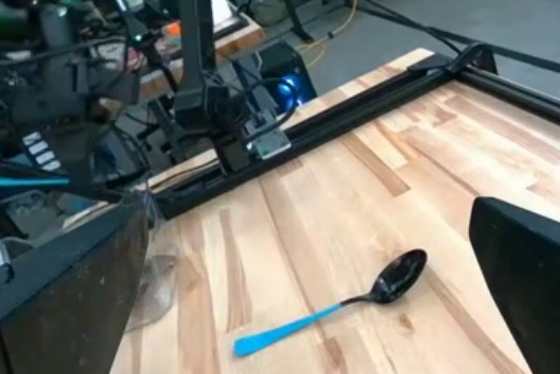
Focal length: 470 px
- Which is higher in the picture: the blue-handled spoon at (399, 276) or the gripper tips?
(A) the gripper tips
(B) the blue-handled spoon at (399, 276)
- (A) the gripper tips
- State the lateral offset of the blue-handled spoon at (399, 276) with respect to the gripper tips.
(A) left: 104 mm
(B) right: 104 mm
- (B) right: 104 mm
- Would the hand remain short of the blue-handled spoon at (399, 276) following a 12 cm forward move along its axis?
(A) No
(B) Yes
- (B) Yes
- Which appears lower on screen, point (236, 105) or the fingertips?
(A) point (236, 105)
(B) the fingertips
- (B) the fingertips
